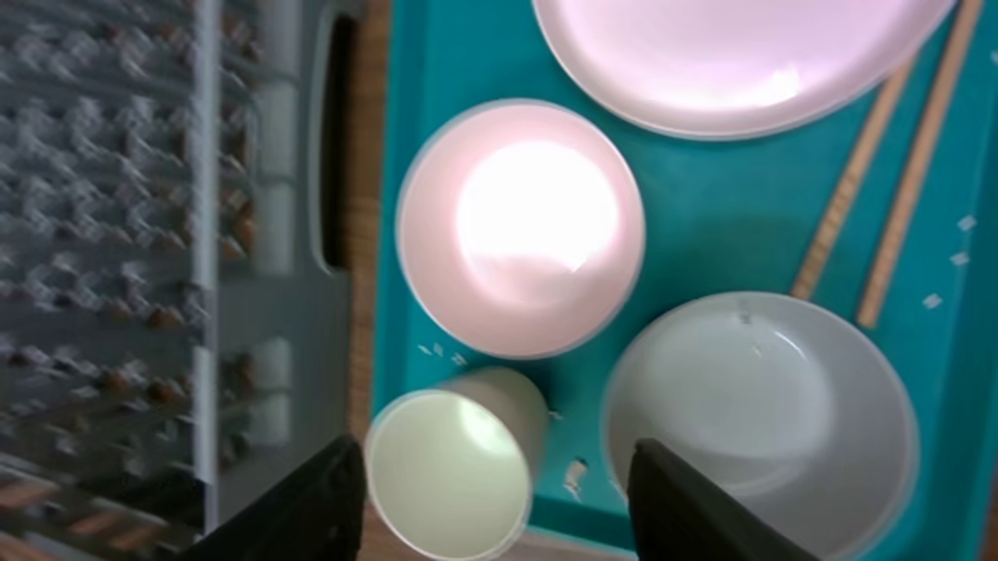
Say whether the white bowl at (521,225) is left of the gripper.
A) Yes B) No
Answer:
B) No
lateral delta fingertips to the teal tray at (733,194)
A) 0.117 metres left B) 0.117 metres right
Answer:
B) 0.117 metres right
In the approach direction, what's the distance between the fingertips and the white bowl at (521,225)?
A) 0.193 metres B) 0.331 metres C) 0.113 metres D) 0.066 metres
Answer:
A) 0.193 metres
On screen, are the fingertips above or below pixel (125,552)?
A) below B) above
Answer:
B) above
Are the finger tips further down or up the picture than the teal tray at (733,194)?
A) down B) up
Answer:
A) down
